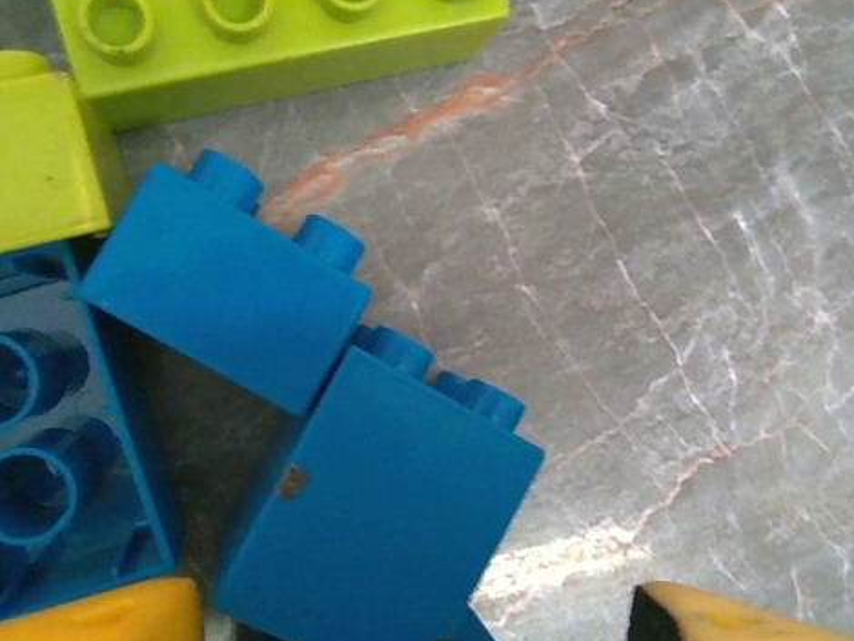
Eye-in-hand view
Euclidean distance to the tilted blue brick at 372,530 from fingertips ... 14 mm
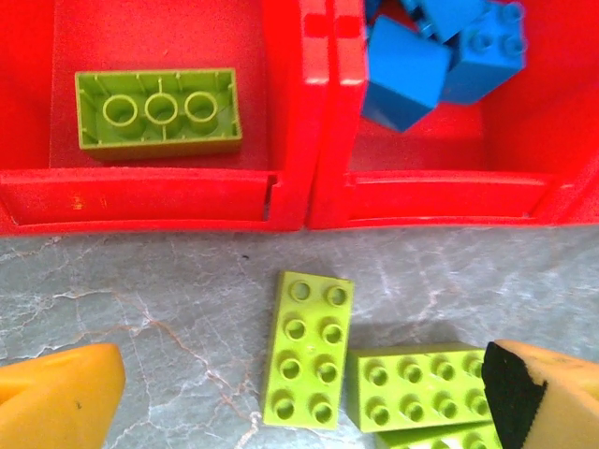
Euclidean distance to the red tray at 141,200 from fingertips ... 81 mm
